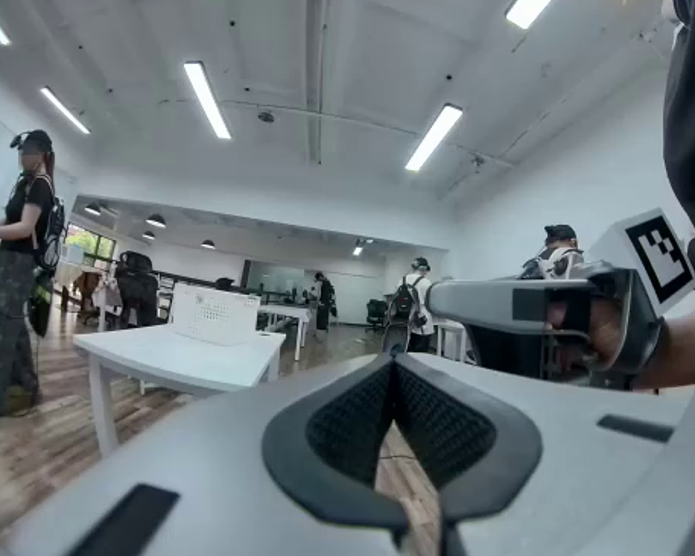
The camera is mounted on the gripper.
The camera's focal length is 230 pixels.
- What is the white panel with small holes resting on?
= A white table
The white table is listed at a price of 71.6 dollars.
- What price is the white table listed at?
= The white table is listed at 71.6 dollars.
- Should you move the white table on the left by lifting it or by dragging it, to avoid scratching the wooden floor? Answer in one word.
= Lifting
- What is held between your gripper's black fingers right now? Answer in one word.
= Nothing
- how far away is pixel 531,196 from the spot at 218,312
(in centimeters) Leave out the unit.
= 330
